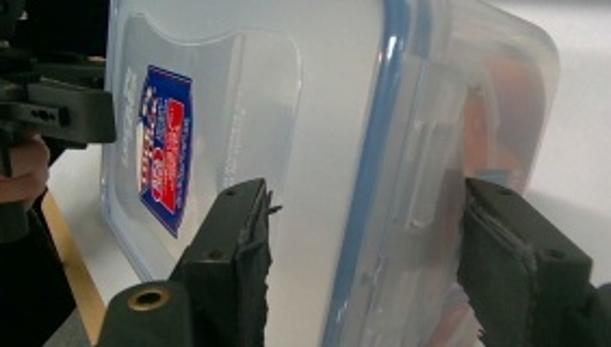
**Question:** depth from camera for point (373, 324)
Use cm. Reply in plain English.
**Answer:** Estimated at 8.8 centimetres.

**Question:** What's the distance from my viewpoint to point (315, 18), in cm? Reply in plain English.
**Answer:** I'd say 9.5 centimetres.

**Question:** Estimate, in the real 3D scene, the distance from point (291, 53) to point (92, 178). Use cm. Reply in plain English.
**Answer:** It's about 35.3 centimetres.

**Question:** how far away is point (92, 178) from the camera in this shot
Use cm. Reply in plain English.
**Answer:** Somewhere near 40.6 centimetres.

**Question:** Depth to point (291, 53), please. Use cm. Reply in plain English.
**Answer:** Estimated at 10.3 centimetres.

